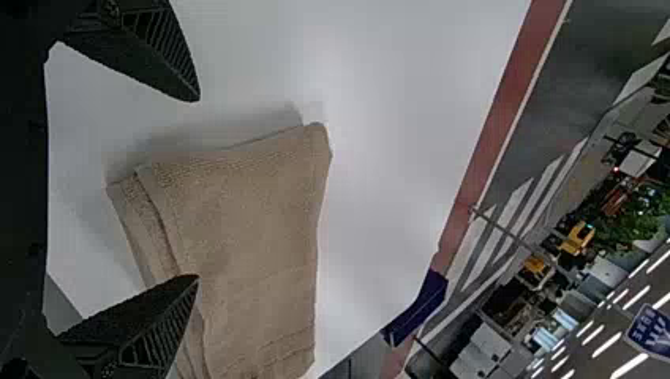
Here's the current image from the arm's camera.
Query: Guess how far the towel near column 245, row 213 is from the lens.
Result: 12.8 in.
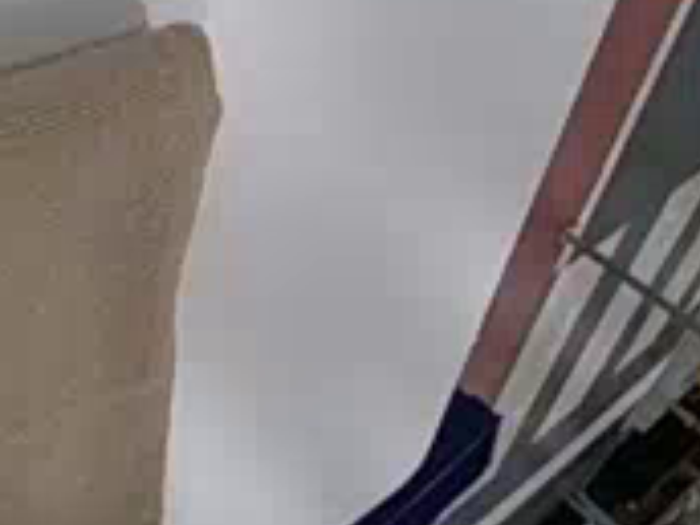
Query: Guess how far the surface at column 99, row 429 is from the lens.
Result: 16.3 in.
